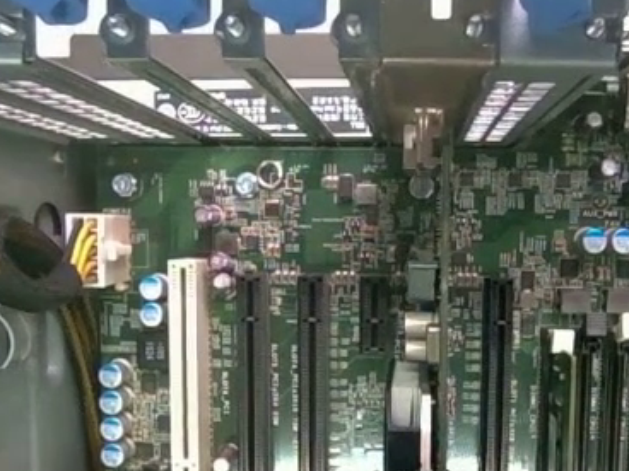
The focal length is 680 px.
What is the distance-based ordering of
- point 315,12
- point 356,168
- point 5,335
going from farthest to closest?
point 356,168 > point 5,335 > point 315,12

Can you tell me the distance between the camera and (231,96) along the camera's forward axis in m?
0.16

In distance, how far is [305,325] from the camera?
227mm

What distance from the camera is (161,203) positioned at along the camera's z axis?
0.24 m

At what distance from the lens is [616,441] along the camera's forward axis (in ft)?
0.69

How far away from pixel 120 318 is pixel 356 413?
0.09 metres

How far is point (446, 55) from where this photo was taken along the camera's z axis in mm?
118

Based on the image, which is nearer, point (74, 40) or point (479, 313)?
point (74, 40)

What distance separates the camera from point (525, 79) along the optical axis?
0.410 ft

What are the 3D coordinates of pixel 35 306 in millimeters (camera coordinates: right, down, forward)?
(-73, 19, 185)

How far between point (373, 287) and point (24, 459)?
0.390 feet

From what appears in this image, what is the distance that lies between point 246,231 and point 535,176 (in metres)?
0.10

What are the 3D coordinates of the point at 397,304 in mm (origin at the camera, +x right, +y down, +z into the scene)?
(28, 23, 223)

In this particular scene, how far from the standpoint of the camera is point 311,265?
229 mm

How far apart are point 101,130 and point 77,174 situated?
0.125ft

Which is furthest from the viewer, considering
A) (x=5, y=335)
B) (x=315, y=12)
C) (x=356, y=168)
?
(x=356, y=168)

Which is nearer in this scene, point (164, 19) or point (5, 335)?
point (164, 19)

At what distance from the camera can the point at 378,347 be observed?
22.2cm

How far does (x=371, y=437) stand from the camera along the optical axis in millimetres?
225

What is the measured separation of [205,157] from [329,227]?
1.88 inches

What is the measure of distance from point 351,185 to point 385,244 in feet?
0.07

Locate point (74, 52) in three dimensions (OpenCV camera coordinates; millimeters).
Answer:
(-44, -34, 132)

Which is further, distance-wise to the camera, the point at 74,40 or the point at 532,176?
the point at 532,176
